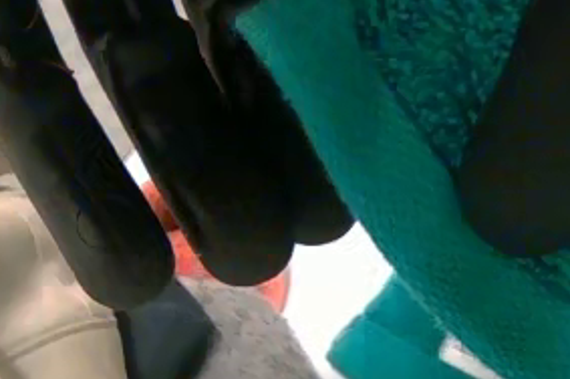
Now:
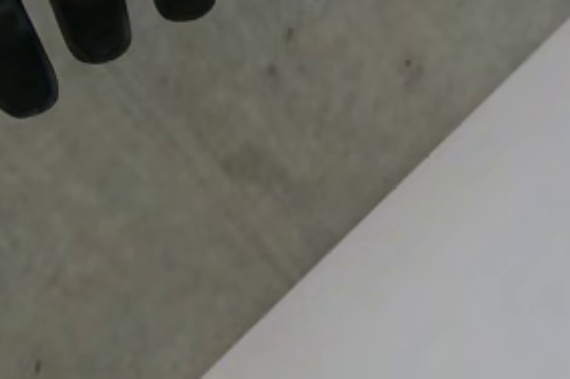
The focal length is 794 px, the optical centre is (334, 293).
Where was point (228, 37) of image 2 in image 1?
out of view
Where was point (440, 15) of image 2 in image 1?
out of view
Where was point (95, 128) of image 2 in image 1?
out of view
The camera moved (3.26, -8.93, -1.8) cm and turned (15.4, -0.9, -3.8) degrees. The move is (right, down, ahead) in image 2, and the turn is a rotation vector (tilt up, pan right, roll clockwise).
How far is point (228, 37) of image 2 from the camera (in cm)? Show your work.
In image 1: out of view, so can't triangulate
Estimated depth ≈ 66.3 cm
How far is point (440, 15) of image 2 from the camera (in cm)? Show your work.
In image 1: out of view, so can't triangulate
Estimated depth ≈ 74.4 cm
